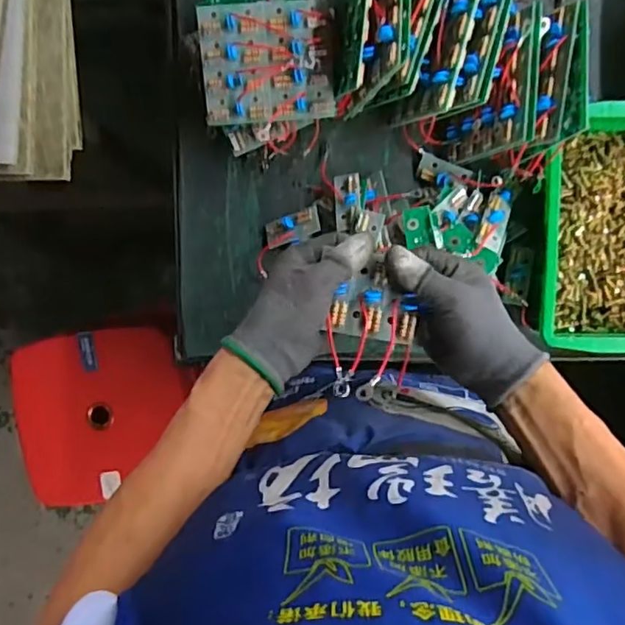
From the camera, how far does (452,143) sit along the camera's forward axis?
0.656 metres

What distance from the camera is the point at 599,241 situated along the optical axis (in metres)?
0.635

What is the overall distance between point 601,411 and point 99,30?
5.362 feet

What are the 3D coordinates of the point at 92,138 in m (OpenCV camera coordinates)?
(-0.583, -0.461, 1.570)

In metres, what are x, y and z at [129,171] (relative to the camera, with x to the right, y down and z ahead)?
(-0.500, -0.384, 1.622)

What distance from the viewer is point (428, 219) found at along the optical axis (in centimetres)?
60.8

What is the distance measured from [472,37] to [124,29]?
1.236 meters

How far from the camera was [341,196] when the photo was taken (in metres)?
0.655

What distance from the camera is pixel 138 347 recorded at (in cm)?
98.4

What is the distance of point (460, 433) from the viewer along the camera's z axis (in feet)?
1.426

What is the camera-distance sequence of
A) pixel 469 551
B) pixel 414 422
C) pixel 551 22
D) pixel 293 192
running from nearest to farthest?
pixel 469 551
pixel 414 422
pixel 551 22
pixel 293 192

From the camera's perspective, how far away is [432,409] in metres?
0.488

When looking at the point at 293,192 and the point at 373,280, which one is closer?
the point at 373,280

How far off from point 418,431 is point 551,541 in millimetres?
137

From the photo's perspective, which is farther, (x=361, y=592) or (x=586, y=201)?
(x=586, y=201)

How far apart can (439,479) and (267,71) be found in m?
0.466

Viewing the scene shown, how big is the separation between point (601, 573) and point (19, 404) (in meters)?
0.931

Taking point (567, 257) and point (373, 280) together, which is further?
point (567, 257)

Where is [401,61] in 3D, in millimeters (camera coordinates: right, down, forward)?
(84, -235, 561)

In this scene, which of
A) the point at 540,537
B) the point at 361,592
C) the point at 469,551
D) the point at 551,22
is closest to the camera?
the point at 361,592

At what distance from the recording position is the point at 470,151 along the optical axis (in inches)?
25.06

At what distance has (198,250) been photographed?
0.701 meters

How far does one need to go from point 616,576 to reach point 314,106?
506 millimetres
